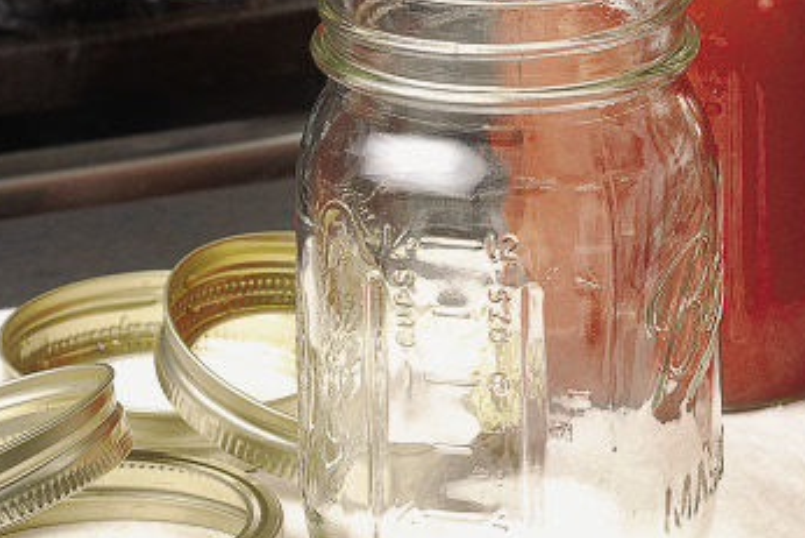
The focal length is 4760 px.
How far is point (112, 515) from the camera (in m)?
0.912
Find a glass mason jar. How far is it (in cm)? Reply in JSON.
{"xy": [508, 275], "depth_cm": 89.9}
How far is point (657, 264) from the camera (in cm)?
90.6
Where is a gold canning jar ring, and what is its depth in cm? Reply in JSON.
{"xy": [212, 306], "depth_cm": 96.7}
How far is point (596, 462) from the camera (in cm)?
90.4
